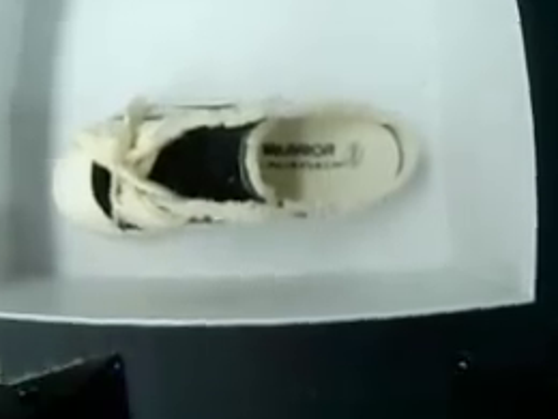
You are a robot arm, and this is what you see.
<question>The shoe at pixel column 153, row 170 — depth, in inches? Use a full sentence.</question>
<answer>The shoe at pixel column 153, row 170 is at a depth of 11.5 inches.</answer>
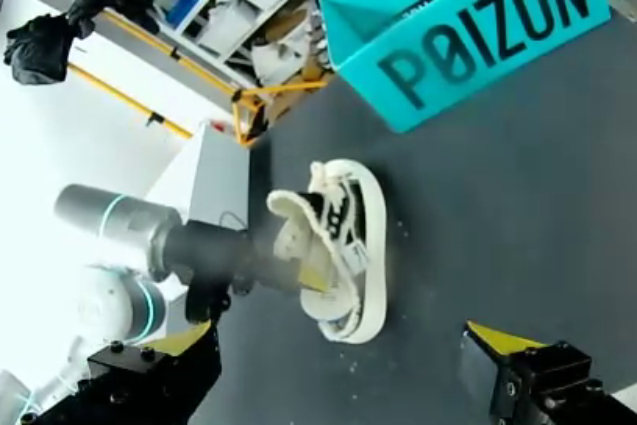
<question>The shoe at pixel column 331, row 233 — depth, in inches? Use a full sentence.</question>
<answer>The shoe at pixel column 331, row 233 is at a depth of 14.9 inches.</answer>
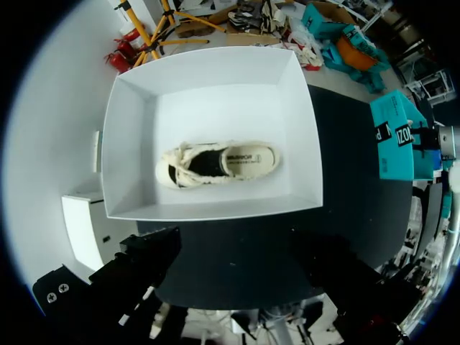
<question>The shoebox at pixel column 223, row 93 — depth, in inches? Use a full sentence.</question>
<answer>The shoebox at pixel column 223, row 93 is at a depth of 13.3 inches.</answer>
